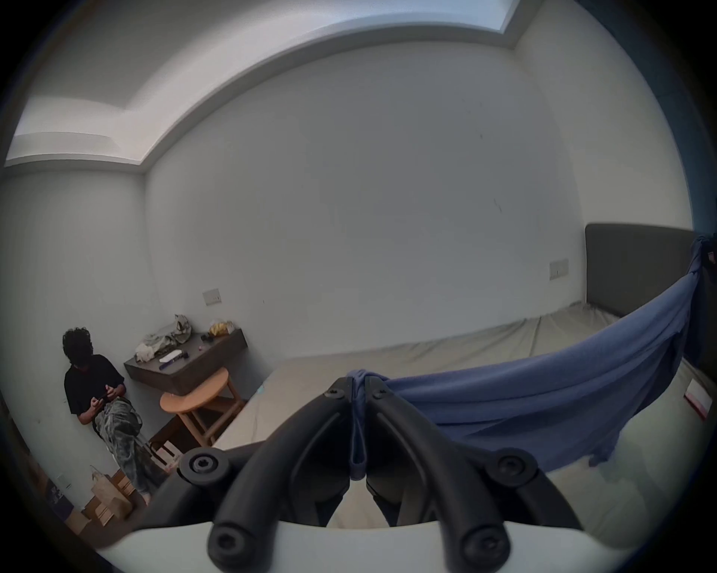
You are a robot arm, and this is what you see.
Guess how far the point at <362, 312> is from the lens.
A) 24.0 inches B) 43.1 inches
B
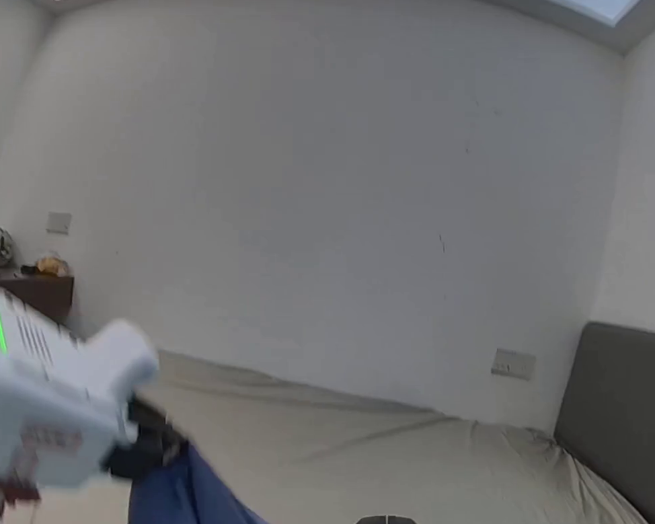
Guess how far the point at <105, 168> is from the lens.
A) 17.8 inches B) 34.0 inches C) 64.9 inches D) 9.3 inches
C
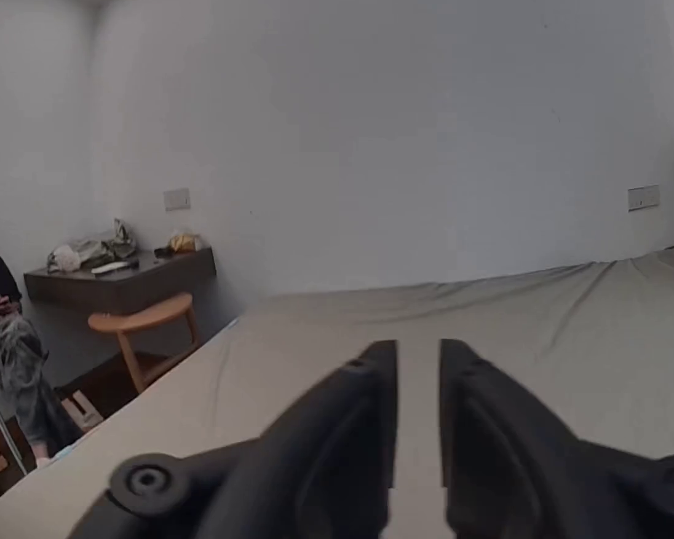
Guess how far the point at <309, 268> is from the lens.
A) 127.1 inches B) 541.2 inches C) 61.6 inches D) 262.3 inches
C
